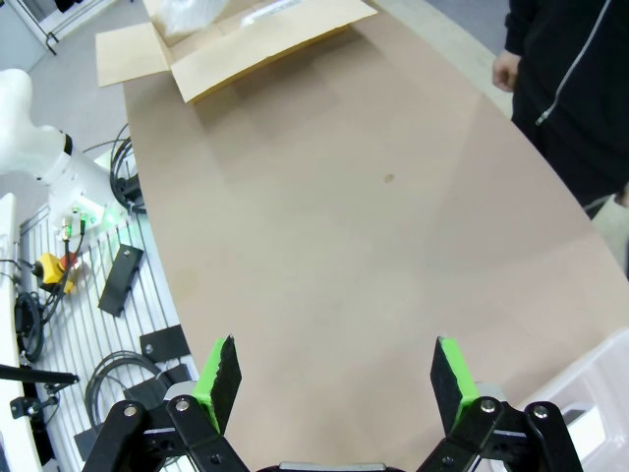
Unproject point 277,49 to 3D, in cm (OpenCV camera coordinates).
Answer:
(-6.1, -28.0, 46.2)

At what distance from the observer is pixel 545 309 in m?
0.398

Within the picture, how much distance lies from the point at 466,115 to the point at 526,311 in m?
0.311

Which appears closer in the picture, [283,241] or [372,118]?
[283,241]

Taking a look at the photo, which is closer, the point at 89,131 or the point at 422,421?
the point at 422,421

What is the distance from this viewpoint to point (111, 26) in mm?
2217

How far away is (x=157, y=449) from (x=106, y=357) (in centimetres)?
63.3

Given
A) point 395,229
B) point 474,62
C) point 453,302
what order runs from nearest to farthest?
1. point 453,302
2. point 395,229
3. point 474,62

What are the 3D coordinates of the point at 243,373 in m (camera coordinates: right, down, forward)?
(-0.098, 0.165, 0.430)

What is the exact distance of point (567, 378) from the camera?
32.1 cm

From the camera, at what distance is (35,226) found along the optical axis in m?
0.749

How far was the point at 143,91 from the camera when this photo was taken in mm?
651

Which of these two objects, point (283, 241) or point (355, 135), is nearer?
point (283, 241)

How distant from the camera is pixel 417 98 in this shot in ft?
1.746

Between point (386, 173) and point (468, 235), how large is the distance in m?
0.143

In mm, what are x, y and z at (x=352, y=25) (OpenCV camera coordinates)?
(65, -437, 621)

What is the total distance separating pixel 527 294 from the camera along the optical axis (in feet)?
1.341

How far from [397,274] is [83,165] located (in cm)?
64.4

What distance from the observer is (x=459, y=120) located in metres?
0.508

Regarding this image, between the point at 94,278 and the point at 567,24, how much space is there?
984 millimetres

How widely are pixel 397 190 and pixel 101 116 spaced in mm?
2050

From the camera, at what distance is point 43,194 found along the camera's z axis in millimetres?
1519

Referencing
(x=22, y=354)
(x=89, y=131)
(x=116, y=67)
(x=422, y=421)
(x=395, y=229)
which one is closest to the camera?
(x=422, y=421)
